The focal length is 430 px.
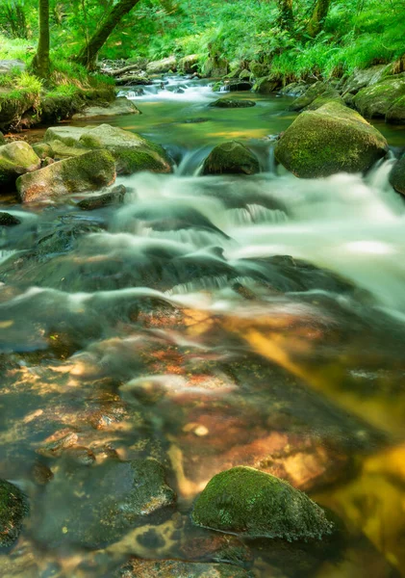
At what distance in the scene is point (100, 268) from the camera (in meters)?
4.64

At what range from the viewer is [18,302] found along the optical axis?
4.11m

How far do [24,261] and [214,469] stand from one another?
11.5 ft

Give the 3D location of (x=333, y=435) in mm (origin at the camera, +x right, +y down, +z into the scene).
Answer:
(762, 854, 2498)

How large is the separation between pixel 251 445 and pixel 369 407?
0.88 meters

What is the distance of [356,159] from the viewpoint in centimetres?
693

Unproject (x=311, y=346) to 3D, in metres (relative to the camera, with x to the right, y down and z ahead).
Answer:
(0.86, 0.45, 3.39)

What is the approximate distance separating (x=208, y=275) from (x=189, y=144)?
529 cm

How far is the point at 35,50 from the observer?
14.3 meters

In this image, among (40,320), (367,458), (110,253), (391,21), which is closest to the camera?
(367,458)

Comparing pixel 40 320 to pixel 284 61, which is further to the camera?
pixel 284 61

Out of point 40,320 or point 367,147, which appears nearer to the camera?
point 40,320

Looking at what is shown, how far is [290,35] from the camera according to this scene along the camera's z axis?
1582 centimetres

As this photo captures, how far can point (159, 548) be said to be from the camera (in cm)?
186

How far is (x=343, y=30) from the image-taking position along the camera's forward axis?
14.5 m

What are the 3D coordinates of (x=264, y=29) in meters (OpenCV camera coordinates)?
(2.48, -10.43, 17.27)

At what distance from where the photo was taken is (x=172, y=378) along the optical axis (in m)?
2.98

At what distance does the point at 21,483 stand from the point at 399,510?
185 cm

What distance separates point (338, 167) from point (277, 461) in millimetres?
5804

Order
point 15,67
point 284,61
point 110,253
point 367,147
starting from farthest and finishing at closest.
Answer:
1. point 284,61
2. point 15,67
3. point 367,147
4. point 110,253

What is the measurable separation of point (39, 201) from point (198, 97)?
39.4 ft

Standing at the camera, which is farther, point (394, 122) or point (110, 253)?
point (394, 122)

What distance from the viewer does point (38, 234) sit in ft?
18.0
